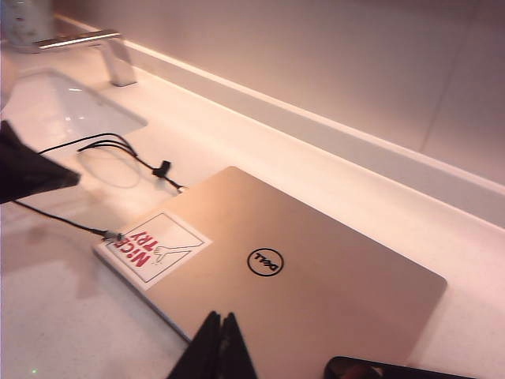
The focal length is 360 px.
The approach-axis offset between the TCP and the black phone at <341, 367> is 111 millimetres.
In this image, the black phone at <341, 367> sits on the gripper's right.
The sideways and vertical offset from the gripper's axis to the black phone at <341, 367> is 74 millimetres right and 192 millimetres down.
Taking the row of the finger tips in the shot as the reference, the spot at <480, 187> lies above it.
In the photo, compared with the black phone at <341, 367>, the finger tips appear higher.
